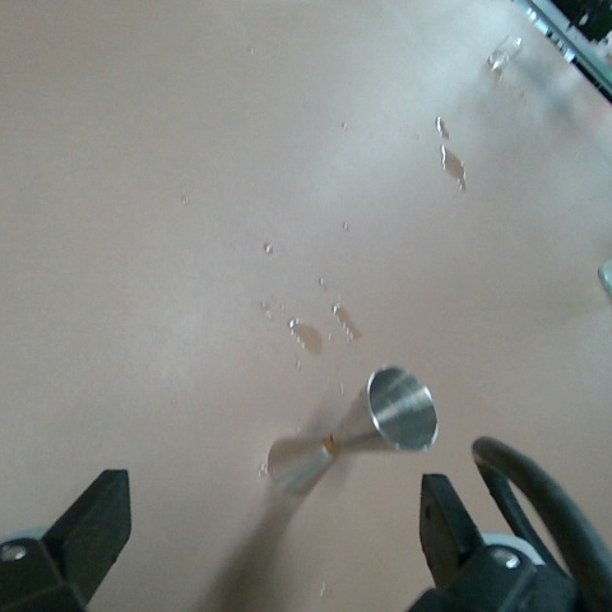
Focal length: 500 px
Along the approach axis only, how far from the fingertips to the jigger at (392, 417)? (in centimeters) Approx. 12.1 centimeters.
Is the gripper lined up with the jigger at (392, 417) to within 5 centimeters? no
